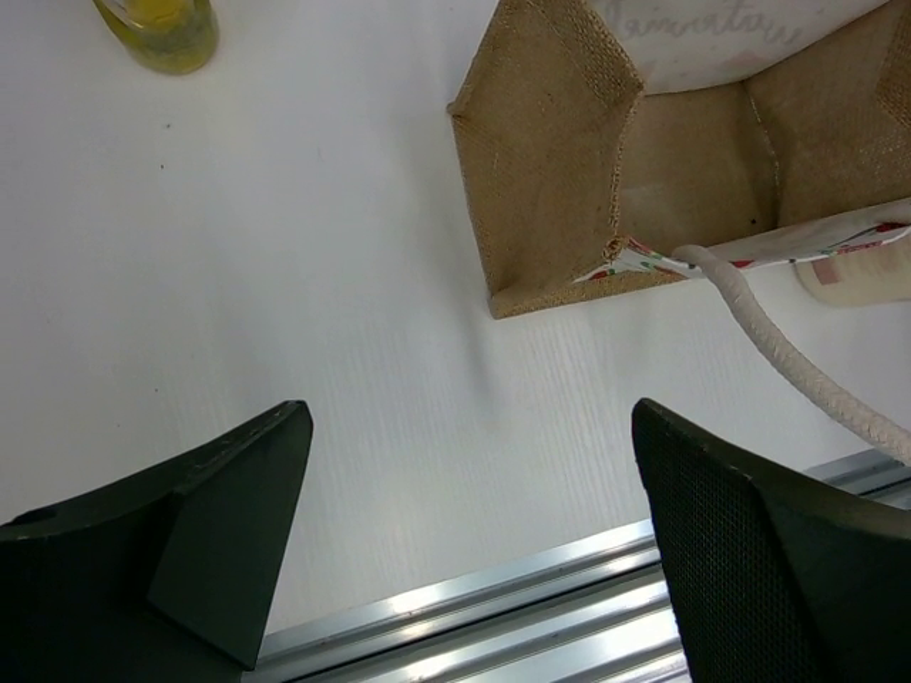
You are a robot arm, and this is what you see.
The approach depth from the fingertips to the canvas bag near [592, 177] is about 4.9 inches.
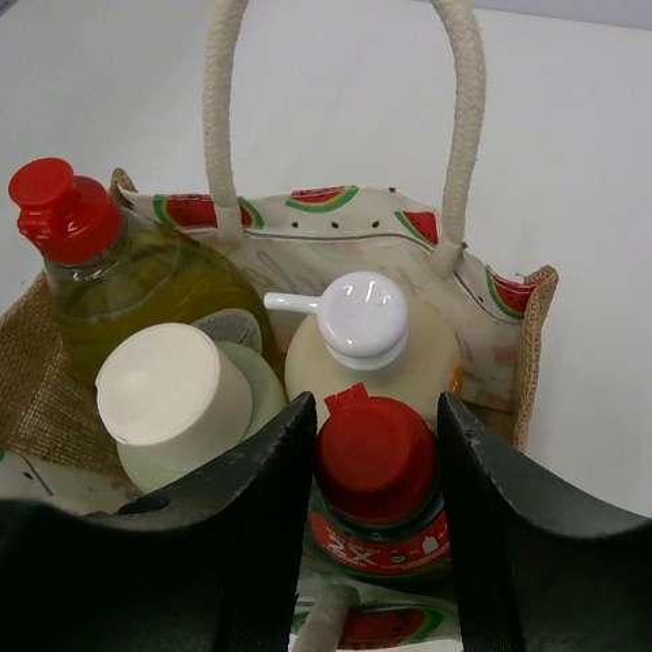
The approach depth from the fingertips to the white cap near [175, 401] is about 0.7 inches.
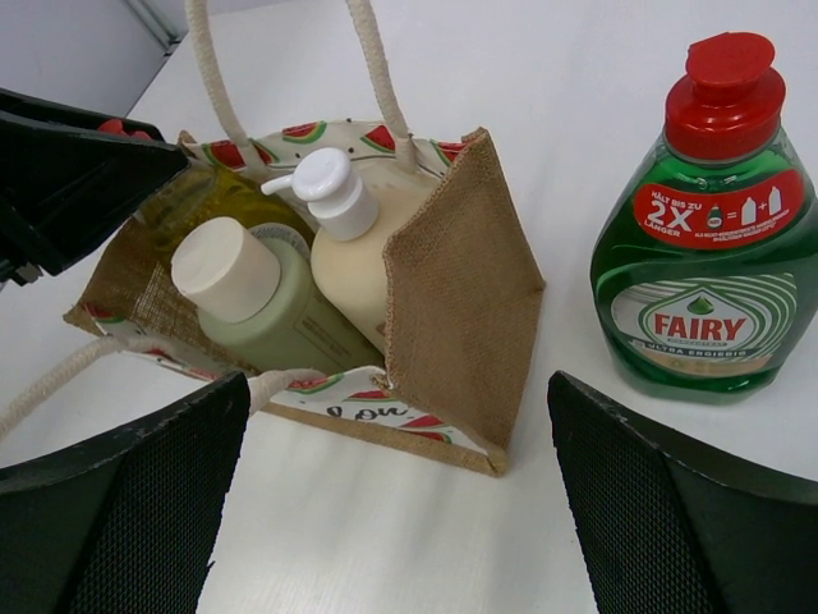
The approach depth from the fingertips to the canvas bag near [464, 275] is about 4.2 inches.
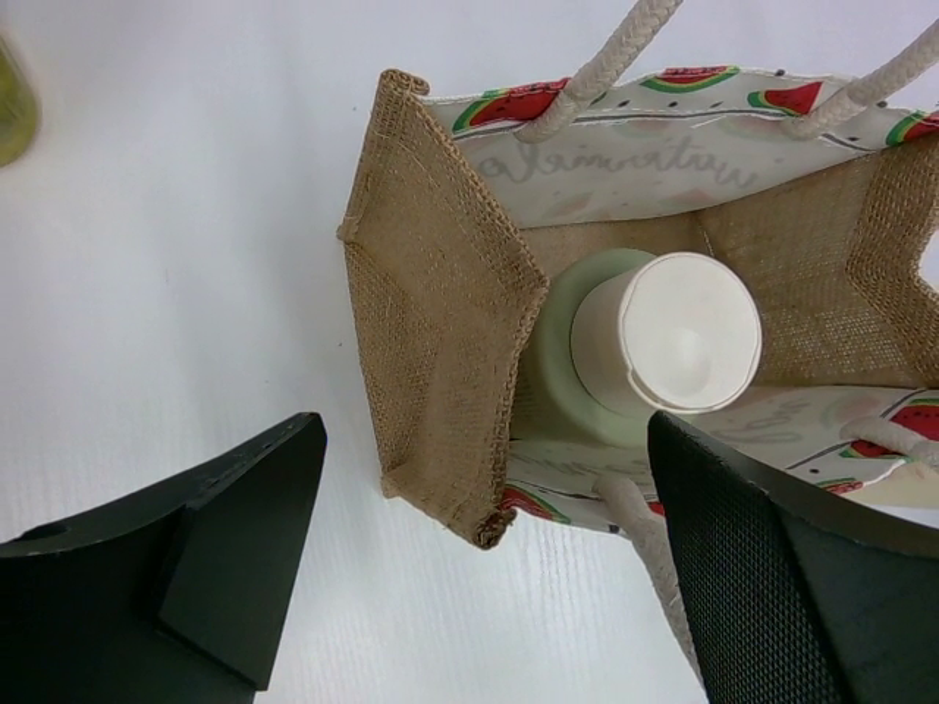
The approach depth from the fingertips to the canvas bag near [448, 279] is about 2.9 inches.
